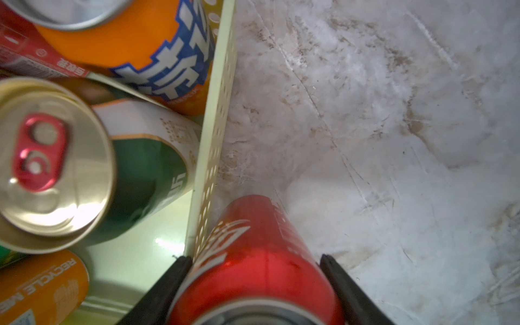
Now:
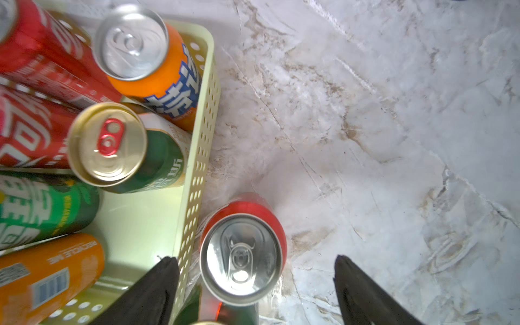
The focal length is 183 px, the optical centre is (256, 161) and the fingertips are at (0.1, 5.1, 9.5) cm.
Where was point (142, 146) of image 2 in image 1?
[107, 171]
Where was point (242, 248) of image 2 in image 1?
out of view
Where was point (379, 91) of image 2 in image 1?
[462, 66]
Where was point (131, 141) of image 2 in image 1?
[84, 157]
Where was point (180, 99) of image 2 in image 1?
[179, 71]
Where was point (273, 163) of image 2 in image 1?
[307, 163]
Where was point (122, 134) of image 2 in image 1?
[64, 146]
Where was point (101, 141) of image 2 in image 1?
[23, 163]
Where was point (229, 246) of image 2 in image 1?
out of view
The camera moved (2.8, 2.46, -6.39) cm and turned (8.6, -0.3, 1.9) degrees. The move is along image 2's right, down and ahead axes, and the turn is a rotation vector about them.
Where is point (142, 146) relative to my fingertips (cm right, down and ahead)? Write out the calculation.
In image 1: (107, 171)
Lens distortion: small
Corrected for the turn = (107, 171) rotated by (-8.6, 0.3, -1.9) degrees = (106, 204)
Disparity in y = 204 - 146 = 58 px
Pixels from centre = 204 - 161 = 43 px
Depth = (focal length × move down - pixels from centre × move ahead) / disparity = (183 × 2.46 - 43 × (-6.39)) / 58 = (450.18 - (-274.77)) / 58 = 724.95 / 58 = 12.5 cm
Right of the camera = (x - centre x) × depth / focal length = (142 - 256) × 12.5 / 183 = -7.8 cm
Down from the camera = (y - centre y) × depth / focal length = (146 - 161) × 12.5 / 183 = -1.0 cm
From the fingertips = (right, down, depth) - fingertips = (-7.8, -1.0, 12.5) - (0.1, 5.1, 9.5) = (-7.9, -6.1, 3.0) cm
Between the fingers? no
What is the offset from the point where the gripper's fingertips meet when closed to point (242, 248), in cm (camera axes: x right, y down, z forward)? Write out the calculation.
In image 1: out of view, so can't triangulate
Depth ≈ 12.2 cm
Right of the camera ≈ -0.9 cm
Down from the camera ≈ 5.4 cm
From the fingertips = (right, down, depth) - fingertips = (-0.9, 5.4, 12.2) - (0.1, 5.1, 9.5) = (-1.0, 0.3, 2.7) cm
Between the fingers? no
